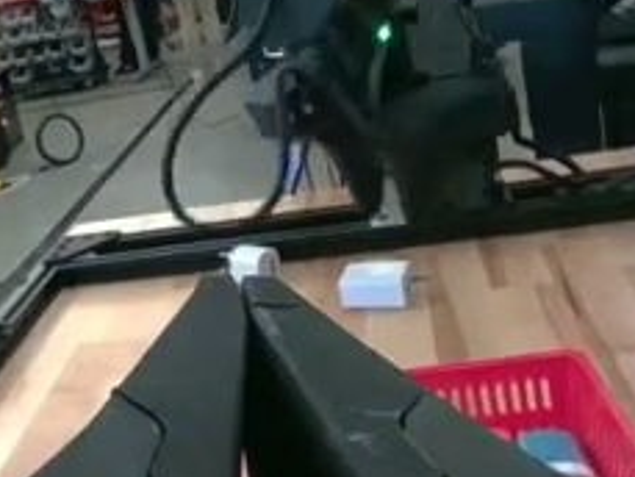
the spot at pixel <303, 309> or the spot at pixel <569, 320> in front:
the spot at pixel <303, 309>
the spot at pixel <131, 414> or the spot at pixel <137, 328> in front:
the spot at pixel <131, 414>
the spot at pixel <189, 29> or the spot at pixel <103, 389> in front:
the spot at pixel <103, 389>
distance camera to the spot at pixel <472, 328>:
62.7 cm
3D dist the spot at pixel <472, 328> to the spot at pixel <569, 320>:
6.0 cm
line length the spot at pixel <189, 29> to the spot at pixel <131, 414>:
521.1 cm
